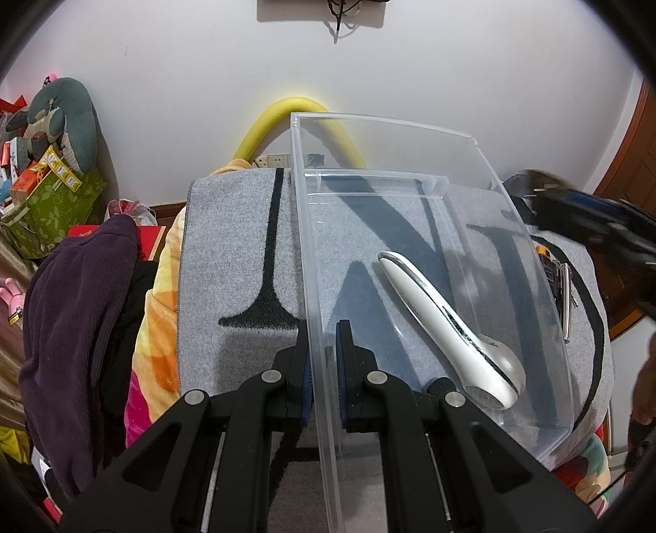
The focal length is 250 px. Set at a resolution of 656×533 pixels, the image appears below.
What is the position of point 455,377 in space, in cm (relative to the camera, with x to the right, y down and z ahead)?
(9.1, 8.1, 15.0)

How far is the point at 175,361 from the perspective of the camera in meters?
0.236

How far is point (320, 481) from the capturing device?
120 mm

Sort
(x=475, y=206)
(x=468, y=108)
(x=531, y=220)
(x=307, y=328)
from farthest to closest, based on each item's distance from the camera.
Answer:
(x=468, y=108)
(x=531, y=220)
(x=475, y=206)
(x=307, y=328)

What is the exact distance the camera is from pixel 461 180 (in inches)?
7.99

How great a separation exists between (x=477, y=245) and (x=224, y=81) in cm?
94.7

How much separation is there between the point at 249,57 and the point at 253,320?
35.59 inches

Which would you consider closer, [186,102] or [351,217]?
[351,217]

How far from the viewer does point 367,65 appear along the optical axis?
2.250 feet

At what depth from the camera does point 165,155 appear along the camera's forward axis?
2.843 feet

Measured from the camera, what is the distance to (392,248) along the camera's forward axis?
20.3 cm

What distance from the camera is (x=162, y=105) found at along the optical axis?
68.1 cm

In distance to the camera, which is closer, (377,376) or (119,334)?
(377,376)

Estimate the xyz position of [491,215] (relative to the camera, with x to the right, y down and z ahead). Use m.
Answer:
(0.134, -0.040, 0.172)

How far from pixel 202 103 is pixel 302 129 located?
0.886 meters

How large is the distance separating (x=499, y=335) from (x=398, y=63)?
3.105 feet

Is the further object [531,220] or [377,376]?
[531,220]

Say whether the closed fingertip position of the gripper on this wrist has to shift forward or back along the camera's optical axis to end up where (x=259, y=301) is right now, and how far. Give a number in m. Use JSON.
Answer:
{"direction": "forward", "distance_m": 0.039}

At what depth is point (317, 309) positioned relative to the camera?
0.109m

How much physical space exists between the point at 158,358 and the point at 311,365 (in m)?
0.247

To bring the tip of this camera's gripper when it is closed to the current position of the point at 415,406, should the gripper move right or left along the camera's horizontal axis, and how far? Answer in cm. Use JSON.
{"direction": "right", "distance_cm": 2.6}

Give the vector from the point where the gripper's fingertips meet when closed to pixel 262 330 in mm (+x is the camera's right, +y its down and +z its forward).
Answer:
(-44, 10, 31)

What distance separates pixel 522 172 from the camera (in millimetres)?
1075

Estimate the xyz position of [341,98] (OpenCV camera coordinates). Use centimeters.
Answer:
(5.0, -62.4, 79.7)

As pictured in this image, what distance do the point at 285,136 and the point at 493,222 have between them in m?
0.939

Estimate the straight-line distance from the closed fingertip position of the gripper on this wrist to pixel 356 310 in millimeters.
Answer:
50

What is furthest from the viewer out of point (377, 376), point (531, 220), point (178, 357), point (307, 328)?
point (531, 220)
